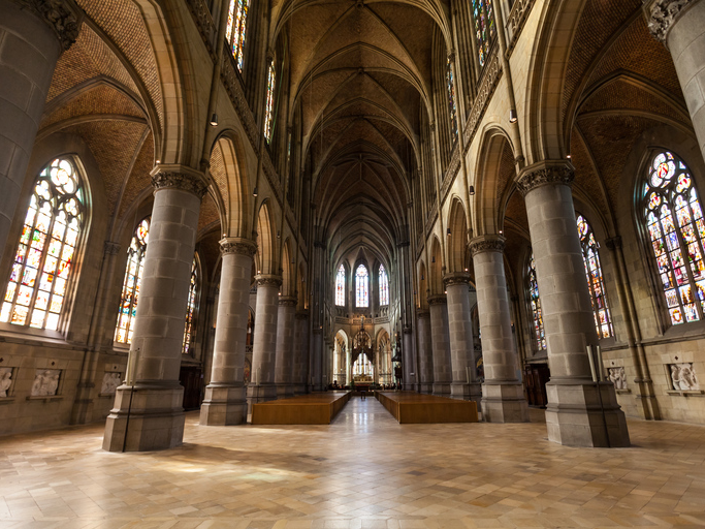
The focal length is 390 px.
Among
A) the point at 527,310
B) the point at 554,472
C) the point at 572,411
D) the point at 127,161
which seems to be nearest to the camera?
the point at 554,472

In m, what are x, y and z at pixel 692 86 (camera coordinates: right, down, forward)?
(3.58, -1.88, 4.08)

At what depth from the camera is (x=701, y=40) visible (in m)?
3.99

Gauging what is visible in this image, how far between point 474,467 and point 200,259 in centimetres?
2204

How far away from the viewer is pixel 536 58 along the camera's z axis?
854 centimetres

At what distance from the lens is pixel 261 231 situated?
16.6 metres

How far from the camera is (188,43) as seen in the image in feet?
27.8

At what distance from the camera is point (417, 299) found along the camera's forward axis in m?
26.1

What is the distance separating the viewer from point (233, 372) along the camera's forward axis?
11659 mm

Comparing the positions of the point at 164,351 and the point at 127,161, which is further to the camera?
the point at 127,161

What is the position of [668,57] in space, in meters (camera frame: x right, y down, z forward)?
(8.39, -5.50, 10.28)

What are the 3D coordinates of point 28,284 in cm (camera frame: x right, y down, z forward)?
(-961, 60, 1191)

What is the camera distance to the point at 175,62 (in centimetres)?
845

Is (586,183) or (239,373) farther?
(586,183)

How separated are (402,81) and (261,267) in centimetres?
1519

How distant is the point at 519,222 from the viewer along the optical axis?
820 inches

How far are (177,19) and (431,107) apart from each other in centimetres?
1437

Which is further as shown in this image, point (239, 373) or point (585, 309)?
point (239, 373)

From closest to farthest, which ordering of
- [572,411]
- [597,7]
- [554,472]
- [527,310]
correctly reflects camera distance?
[554,472]
[572,411]
[597,7]
[527,310]

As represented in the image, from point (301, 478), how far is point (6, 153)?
4.70 meters

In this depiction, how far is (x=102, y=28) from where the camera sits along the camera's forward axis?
8.81 meters

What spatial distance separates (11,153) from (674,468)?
27.9 ft

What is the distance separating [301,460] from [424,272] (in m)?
18.1
